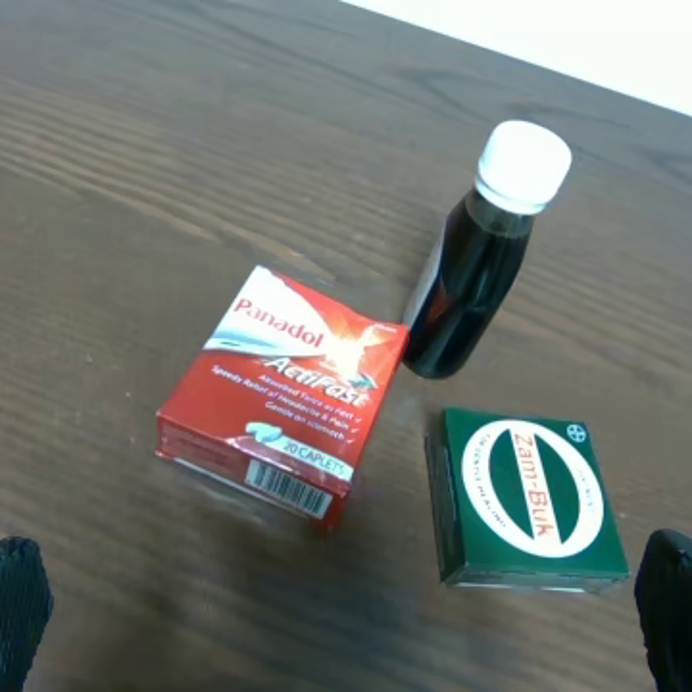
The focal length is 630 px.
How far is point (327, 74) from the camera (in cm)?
45.4
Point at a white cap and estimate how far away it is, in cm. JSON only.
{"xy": [525, 156], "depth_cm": 21.9}
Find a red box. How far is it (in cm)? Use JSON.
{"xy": [270, 412], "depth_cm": 22.3}
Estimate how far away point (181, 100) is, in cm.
39.2
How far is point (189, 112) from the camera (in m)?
0.39
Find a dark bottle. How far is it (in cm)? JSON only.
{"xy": [473, 260], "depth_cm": 24.1}
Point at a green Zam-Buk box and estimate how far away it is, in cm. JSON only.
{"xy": [525, 529], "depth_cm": 22.0}
